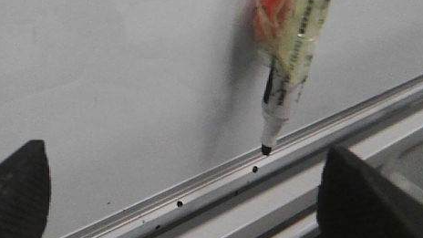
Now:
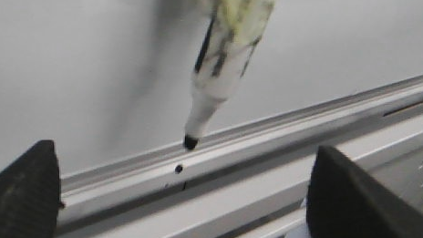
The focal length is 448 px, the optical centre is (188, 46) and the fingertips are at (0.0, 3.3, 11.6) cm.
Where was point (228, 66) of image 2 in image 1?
[287, 97]
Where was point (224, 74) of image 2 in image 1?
[285, 103]
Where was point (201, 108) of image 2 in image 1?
[271, 126]
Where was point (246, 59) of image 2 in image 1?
[299, 91]
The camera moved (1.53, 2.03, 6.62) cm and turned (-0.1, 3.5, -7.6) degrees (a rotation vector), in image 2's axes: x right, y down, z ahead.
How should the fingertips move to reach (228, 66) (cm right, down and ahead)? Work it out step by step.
In image 1: (287, 97)
Lens distortion: small
Without the rotation = (287, 97) rotated by (0.1, -3.5, 7.6) degrees = (251, 106)
Parallax in y = 106 - 66 = 40 px
Pixels from centre = 106 - 46 = 60 px
Depth = (focal length × move down - pixels from centre × move ahead) / parallax = (448 × 2.03 - 60 × 6.62) / 40 = (909.44 - 397.2) / 40 = 512.24 / 40 = 12.8 cm
Right of the camera = (x - centre x) × depth / focal length = (228 - 188) × 12.8 / 448 = 1.1 cm
Down from the camera = (y - centre y) × depth / focal length = (66 - 46) × 12.8 / 448 = 0.6 cm
From the fingertips = (right, down, depth) - fingertips = (1.1, 0.6, 12.8) - (0.0, 3.3, 11.6) = (1.1, -2.7, 1.2) cm
Between the fingers? no
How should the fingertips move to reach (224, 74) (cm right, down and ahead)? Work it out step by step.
In image 1: (285, 103)
Lens distortion: small
Without the rotation = (285, 103) rotated by (0.1, -3.5, 7.6) degrees = (249, 112)
Parallax in y = 112 - 74 = 38 px
Pixels from centre = 112 - 46 = 66 px
Depth = (focal length × move down - pixels from centre × move ahead) / parallax = (448 × 2.03 - 66 × 6.62) / 38 = (909.44 - 436.92) / 38 = 472.52 / 38 = 12.4 cm
Right of the camera = (x - centre x) × depth / focal length = (224 - 188) × 12.4 / 448 = 1.0 cm
Down from the camera = (y - centre y) × depth / focal length = (74 - 46) × 12.4 / 448 = 0.8 cm
From the fingertips = (right, down, depth) - fingertips = (1.0, 0.8, 12.4) - (0.0, 3.3, 11.6) = (1.0, -2.5, 0.8) cm
Between the fingers? no
